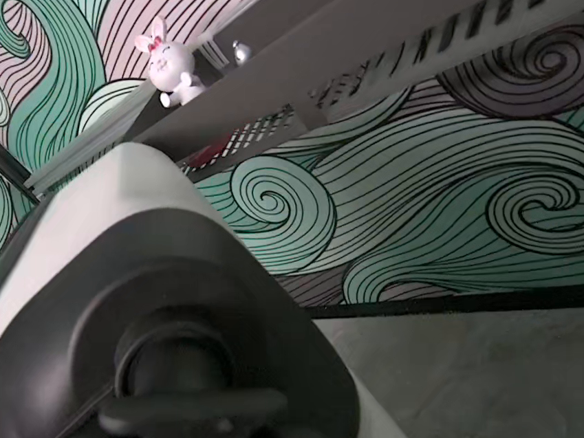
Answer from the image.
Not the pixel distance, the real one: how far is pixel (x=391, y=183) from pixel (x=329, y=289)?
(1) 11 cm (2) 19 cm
2
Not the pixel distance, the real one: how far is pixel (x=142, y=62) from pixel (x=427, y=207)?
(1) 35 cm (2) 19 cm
1
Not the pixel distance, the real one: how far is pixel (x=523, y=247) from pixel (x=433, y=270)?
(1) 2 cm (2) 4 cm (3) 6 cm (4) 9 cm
4
